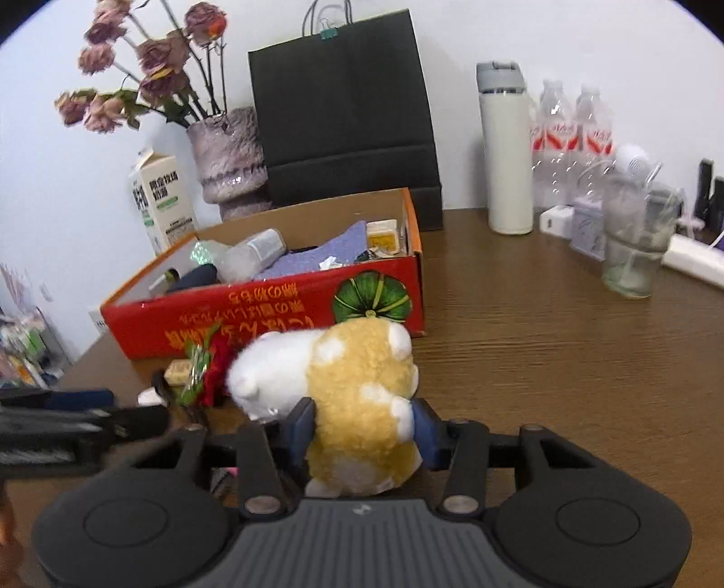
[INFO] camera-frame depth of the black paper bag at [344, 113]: 39.1 cm
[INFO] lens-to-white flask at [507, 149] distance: 34.3 cm
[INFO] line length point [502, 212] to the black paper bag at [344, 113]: 25.0 cm
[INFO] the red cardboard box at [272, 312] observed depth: 25.1 cm
